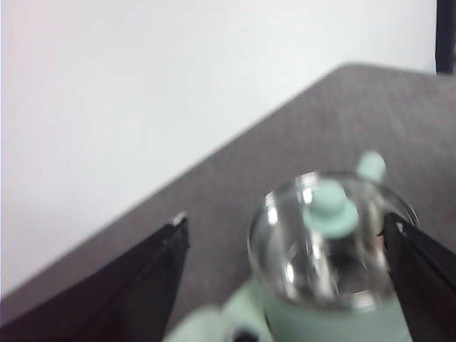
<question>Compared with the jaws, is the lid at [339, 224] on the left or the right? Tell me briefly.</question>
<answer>Easy: right.</answer>
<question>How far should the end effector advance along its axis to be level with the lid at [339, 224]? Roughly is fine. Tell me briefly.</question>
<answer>Around 197 millimetres to go.</answer>
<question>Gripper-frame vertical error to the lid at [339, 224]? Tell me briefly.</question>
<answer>Move the gripper 129 millimetres down.</answer>
